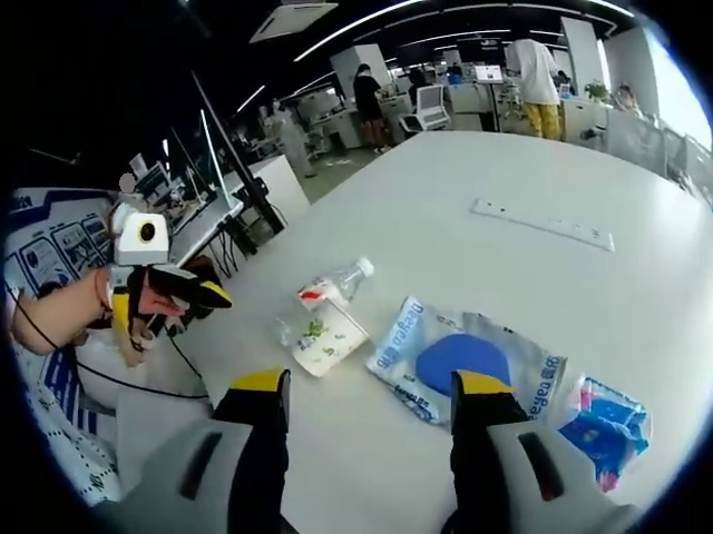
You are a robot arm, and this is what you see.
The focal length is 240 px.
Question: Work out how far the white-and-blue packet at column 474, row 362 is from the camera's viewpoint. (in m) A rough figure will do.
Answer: about 0.22 m

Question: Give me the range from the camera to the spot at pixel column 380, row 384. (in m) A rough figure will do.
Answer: about 0.25 m

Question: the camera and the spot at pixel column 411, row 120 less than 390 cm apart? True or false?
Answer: true

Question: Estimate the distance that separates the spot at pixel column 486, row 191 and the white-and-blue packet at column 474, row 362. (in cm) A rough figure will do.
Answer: about 38 cm

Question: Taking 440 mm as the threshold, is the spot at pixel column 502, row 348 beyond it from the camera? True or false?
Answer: false

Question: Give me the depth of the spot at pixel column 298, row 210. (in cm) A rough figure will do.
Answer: about 203 cm

